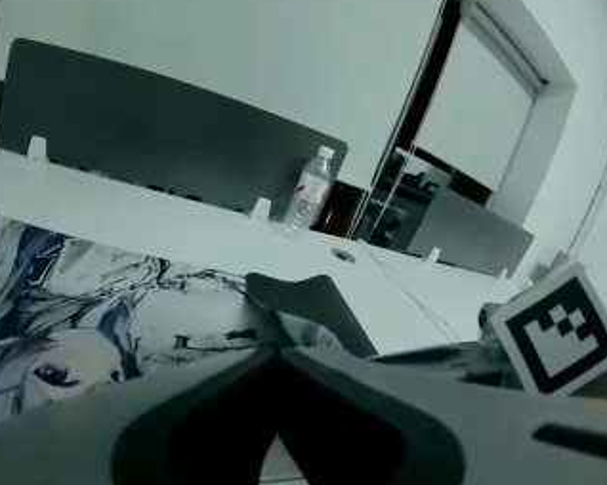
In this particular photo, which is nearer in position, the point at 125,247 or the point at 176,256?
the point at 125,247

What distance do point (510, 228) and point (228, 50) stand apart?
1.268 m

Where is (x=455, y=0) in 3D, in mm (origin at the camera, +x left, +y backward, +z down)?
(-640, -868, -949)

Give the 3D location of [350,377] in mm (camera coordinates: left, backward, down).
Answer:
(-15, -86, 42)

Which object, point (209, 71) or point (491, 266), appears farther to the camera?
point (491, 266)

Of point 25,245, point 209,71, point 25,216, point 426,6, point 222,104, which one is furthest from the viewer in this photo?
point 426,6

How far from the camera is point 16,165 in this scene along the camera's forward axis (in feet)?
1.340

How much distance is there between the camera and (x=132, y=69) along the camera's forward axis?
451 mm

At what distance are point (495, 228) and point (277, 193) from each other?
3.021 ft

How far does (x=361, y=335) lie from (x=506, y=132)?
1416 millimetres

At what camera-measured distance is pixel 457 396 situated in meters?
0.073

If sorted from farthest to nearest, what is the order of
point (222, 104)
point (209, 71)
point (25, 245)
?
point (209, 71)
point (222, 104)
point (25, 245)

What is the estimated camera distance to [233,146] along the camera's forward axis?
1.963 feet

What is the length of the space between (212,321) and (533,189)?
1600 millimetres

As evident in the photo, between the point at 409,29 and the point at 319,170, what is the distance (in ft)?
2.106

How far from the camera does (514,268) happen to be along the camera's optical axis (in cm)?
128.8

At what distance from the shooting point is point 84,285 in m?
0.284

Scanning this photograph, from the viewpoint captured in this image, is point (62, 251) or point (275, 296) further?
point (275, 296)

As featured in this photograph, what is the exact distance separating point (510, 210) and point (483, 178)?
0.764 ft

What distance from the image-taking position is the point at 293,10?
0.642 m

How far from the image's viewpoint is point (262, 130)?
1.975 feet

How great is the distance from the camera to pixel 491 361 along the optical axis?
0.557 feet

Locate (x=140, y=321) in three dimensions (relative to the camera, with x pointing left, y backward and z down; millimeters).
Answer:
(175, -284, 90)
